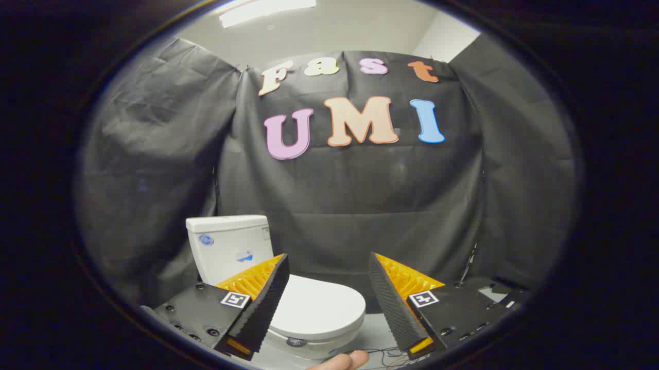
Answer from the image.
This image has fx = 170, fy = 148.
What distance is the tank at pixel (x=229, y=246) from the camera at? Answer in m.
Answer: 0.489 m
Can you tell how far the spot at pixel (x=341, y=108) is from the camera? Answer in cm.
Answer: 76.9 cm
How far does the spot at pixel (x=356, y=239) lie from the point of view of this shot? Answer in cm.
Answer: 80.0 cm
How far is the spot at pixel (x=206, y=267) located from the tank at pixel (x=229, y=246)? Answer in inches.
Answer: 5.3 in
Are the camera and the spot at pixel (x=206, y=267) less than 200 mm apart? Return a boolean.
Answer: False
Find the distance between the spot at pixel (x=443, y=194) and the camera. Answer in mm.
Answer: 770 mm
